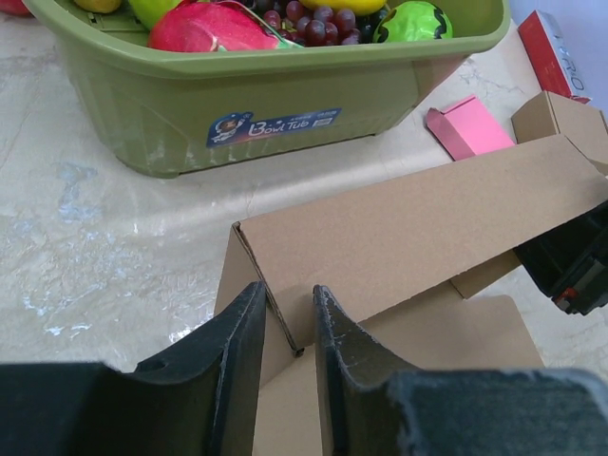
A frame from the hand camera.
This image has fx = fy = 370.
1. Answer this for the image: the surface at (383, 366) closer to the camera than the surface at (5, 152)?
Yes.
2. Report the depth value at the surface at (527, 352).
Approx. 40.4 centimetres.
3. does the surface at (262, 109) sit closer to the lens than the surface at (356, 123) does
Yes.
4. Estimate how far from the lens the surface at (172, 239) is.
Approx. 32.3 centimetres.
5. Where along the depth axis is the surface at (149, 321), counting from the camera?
Approx. 29.3 centimetres.
